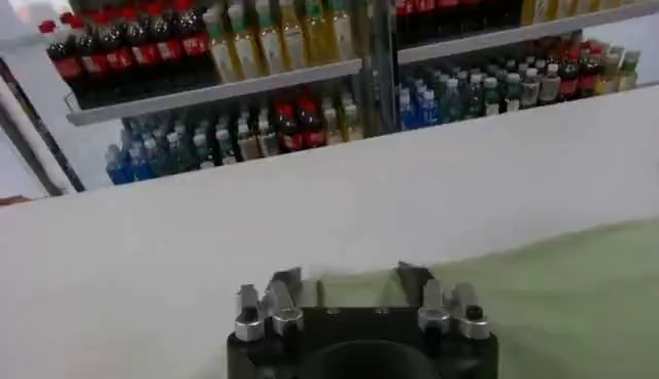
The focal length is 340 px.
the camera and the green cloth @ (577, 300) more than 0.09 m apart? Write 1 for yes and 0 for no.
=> 1
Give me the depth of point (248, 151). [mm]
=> 1122 mm
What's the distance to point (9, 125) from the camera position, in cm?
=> 153.5 cm
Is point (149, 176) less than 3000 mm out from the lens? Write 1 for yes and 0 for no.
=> 1
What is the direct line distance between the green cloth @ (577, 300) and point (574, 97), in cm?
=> 126.6 cm
